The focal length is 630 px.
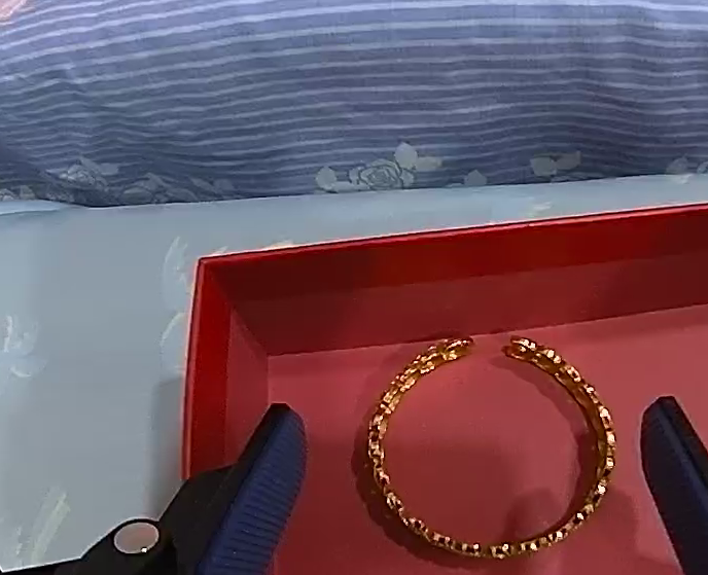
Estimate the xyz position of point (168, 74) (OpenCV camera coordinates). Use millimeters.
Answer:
(-68, -73, 209)

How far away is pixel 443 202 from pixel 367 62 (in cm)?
5.3

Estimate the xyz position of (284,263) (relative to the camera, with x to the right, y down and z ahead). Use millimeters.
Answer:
(-15, -5, 133)

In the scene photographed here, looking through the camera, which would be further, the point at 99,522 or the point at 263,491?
the point at 99,522

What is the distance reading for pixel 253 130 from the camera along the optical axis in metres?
0.22

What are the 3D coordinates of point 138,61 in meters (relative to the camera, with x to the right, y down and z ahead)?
(-0.080, -0.078, 0.207)

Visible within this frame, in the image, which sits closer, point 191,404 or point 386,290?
point 191,404

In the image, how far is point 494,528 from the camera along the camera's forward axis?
0.462 feet

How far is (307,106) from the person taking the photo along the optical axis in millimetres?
212

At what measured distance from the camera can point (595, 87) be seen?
0.637 feet

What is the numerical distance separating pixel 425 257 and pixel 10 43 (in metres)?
0.20

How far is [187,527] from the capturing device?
85mm

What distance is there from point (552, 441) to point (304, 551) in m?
0.07

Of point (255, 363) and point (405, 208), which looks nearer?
point (255, 363)

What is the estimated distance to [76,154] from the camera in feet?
0.77

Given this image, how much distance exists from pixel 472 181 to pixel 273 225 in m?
0.08

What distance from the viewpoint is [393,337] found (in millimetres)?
162

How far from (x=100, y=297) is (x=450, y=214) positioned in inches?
4.52

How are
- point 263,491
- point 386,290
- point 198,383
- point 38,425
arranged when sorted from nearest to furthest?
1. point 263,491
2. point 198,383
3. point 386,290
4. point 38,425

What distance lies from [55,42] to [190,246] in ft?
0.33

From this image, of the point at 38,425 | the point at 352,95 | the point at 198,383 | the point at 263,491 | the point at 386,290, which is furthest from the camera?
the point at 352,95

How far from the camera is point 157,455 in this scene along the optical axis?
0.17 m

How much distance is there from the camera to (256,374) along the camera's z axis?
15.8cm
